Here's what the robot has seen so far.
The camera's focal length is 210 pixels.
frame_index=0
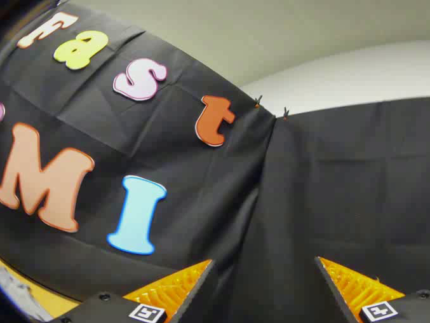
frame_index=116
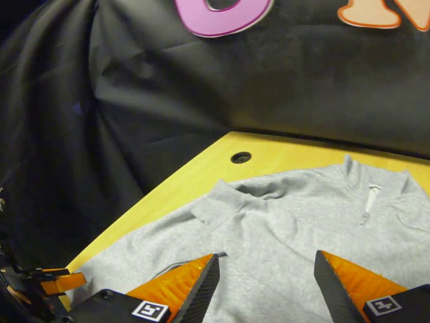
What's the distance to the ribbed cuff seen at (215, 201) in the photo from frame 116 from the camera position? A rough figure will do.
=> 35 centimetres
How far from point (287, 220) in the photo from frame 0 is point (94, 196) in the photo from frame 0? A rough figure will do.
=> 72 centimetres
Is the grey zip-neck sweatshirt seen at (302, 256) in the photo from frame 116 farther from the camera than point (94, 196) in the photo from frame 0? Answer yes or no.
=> no
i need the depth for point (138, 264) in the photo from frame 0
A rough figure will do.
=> 62 centimetres
